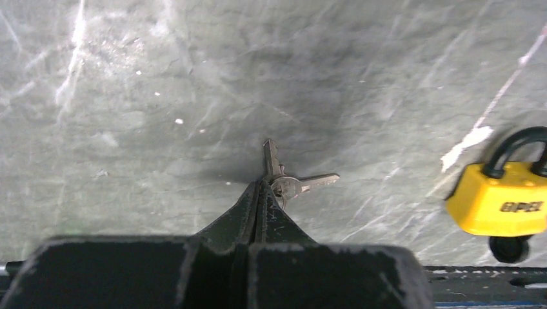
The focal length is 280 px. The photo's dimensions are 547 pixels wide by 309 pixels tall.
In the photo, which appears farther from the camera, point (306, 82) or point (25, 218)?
point (25, 218)

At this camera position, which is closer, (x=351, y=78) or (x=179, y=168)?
(x=351, y=78)

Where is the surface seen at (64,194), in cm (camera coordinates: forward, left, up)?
(14.6, 11.0, -2.0)

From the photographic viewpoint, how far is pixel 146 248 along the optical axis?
34mm

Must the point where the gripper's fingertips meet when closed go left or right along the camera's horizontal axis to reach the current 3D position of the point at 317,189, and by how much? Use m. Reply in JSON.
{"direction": "right", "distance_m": 0.032}

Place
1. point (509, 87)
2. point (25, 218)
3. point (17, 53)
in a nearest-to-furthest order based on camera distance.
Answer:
point (17, 53) → point (509, 87) → point (25, 218)

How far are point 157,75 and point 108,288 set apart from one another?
0.098 meters

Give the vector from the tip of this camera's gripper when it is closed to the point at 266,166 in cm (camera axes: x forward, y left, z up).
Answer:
(-0.1, -0.3, 1.2)

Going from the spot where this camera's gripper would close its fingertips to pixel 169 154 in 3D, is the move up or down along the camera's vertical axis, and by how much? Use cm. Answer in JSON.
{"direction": "up", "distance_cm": 1.8}

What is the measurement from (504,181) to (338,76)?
0.361 ft

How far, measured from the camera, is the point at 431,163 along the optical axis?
159 millimetres

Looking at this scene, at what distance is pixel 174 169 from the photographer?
143mm

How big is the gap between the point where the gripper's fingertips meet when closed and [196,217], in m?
0.049

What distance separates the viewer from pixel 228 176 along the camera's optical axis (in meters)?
0.150

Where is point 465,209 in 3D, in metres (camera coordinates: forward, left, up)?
(0.161, -0.113, -0.031)

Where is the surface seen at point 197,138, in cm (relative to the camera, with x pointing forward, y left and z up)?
(13.3, 3.6, 0.8)

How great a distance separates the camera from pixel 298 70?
0.384ft

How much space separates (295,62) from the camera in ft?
0.377

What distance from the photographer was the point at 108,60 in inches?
4.20

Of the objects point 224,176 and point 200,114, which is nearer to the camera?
point 200,114

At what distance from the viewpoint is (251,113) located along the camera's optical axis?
0.127 m

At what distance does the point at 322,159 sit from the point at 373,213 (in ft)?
0.207

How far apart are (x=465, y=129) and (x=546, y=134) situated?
0.035 metres

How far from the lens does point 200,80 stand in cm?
11.6

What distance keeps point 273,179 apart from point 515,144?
125 mm

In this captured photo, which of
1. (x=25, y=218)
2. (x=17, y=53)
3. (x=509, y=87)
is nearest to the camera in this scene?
(x=17, y=53)

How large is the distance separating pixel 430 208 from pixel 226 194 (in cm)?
13.6
